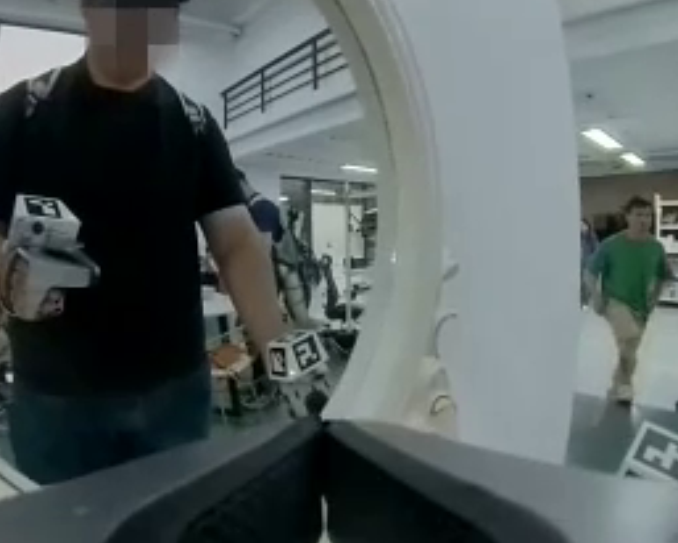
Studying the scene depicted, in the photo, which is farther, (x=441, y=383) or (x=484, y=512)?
(x=441, y=383)

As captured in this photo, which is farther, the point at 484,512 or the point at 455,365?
the point at 455,365

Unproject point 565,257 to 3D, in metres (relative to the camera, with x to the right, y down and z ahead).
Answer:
(0.537, -0.026, 0.884)

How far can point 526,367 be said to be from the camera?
0.720 metres

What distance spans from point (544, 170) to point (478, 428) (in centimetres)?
52.1

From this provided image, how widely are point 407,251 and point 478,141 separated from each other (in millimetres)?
224

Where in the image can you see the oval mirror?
(149, 212)

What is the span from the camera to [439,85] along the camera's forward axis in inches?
18.27

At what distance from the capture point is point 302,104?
5.072 meters

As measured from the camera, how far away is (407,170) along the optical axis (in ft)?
1.448

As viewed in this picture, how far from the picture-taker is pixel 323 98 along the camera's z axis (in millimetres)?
4864

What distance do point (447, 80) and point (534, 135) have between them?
0.340m

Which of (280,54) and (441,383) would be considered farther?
(280,54)

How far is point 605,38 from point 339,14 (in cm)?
288.6

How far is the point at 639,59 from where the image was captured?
233.6 centimetres

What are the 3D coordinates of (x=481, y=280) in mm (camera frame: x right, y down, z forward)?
(203, 15, 558)

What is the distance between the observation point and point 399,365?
45.1 centimetres

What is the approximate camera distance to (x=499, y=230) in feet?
1.963
